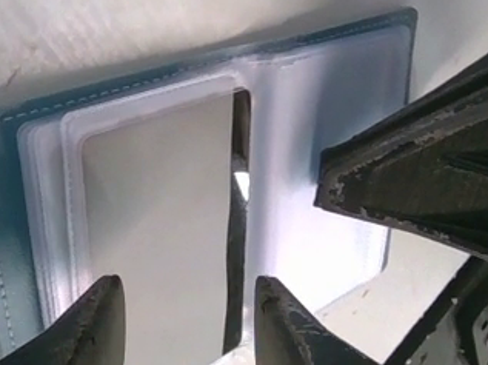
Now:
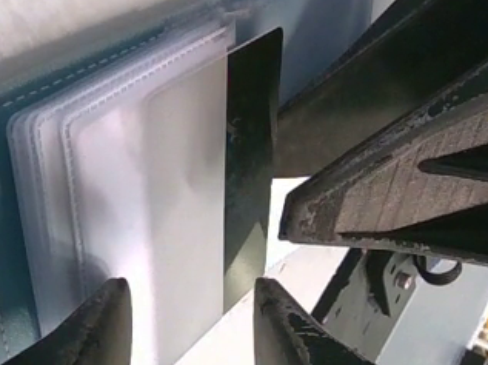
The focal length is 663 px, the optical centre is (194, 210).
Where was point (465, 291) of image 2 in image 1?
out of view
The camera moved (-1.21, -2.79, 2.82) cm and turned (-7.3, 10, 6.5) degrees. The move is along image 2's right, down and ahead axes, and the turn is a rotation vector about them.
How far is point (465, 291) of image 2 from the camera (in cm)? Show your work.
In image 1: out of view, so can't triangulate
Estimated depth ≈ 62.7 cm
